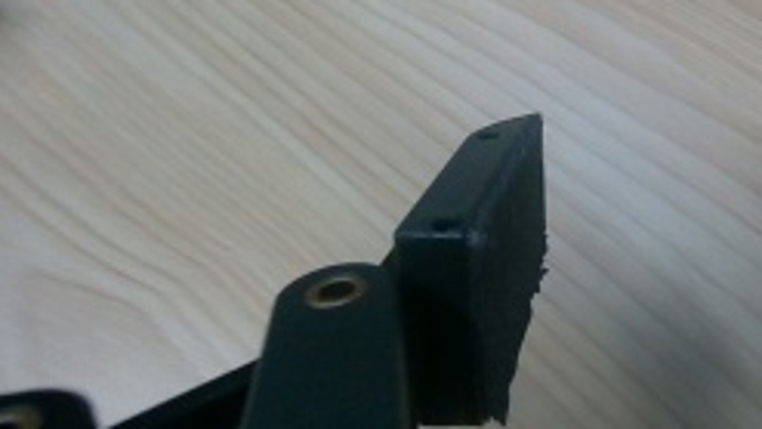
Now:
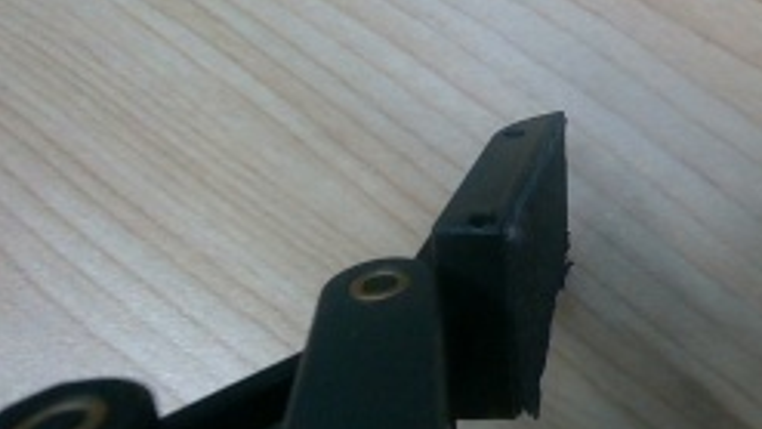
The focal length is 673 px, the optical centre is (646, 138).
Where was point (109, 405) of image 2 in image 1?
on the gripper
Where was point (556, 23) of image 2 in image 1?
[722, 238]
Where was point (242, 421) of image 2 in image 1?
on the gripper
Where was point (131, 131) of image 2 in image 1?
hidden
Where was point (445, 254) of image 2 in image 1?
on the gripper
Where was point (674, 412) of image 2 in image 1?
out of view
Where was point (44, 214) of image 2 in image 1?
hidden
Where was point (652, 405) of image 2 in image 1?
out of view
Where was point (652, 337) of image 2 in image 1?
out of view
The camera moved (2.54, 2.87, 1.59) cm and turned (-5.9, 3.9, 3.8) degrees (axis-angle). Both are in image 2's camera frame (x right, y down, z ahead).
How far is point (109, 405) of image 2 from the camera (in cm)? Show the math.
In image 1: it moves with the camera, so can't triangulate
Depth by eye ~ 5.2 cm
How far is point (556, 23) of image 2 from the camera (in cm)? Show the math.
In image 1: (722, 238)
Lens distortion: small
Corrected for the turn = (722, 238) rotated by (5.9, -3.9, -3.8) degrees = (679, 164)
Shift in y = 164 - 23 = 141 px
Pixels from centre = 164 - 138 = 26 px
Depth = (focal length * move down - pixels from centre * move ahead) / shift = (673 * 2.87 - 26 * 1.59) / 141 = (1931.51 - 41.34) / 141 = 1890.17 / 141 = 13.4 cm
